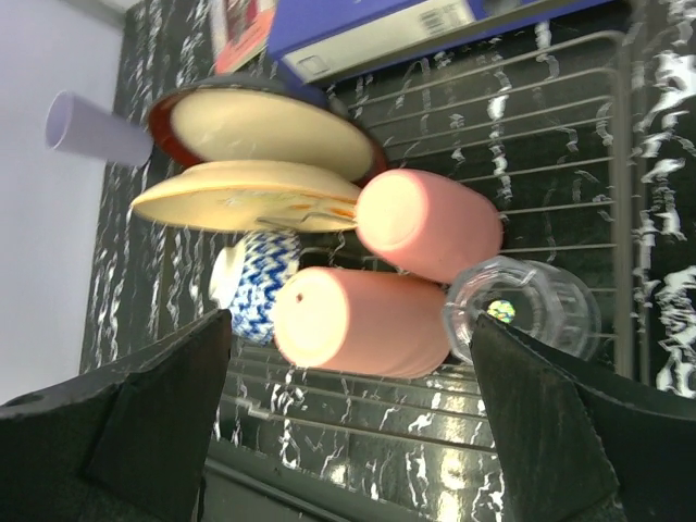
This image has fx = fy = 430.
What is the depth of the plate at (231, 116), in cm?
32.6
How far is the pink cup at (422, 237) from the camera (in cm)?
27.9
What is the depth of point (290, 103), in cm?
29.2
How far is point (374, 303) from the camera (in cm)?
26.2
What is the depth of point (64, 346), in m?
0.748
